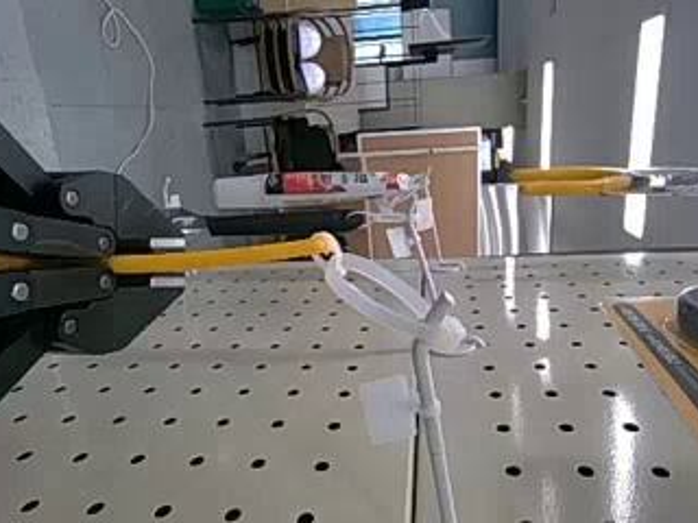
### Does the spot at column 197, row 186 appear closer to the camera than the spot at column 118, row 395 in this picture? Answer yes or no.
no

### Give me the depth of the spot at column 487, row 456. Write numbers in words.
twenty-one centimetres

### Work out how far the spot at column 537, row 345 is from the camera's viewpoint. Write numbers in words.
thirty-one centimetres

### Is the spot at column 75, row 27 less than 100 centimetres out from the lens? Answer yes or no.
no

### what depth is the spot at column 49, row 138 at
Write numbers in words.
one hundred seventy-six centimetres

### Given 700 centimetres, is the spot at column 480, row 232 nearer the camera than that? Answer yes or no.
yes

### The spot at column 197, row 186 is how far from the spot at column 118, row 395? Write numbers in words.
two hundred ninety-six centimetres

